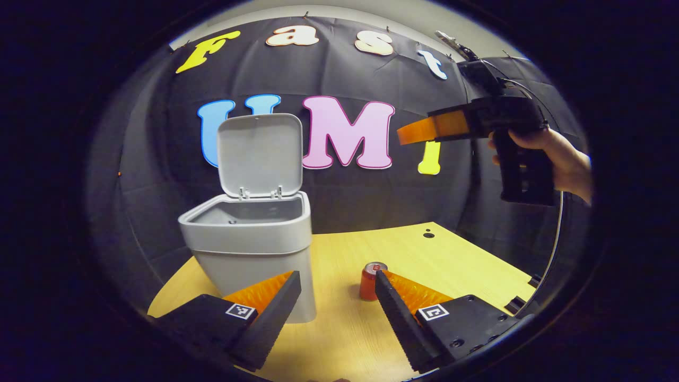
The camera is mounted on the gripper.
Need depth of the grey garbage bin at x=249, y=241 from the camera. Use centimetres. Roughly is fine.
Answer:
About 18 cm from the camera.
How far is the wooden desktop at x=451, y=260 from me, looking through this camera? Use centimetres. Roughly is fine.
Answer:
Its depth is about 50 cm.
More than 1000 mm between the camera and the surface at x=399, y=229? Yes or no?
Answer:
No
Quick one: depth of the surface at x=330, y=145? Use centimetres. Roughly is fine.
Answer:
The surface at x=330, y=145 sits about 59 cm away.
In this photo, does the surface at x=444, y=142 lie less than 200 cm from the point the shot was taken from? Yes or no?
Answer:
Yes
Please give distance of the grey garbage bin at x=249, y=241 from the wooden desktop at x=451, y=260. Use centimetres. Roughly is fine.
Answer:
Around 66 cm, point to point.
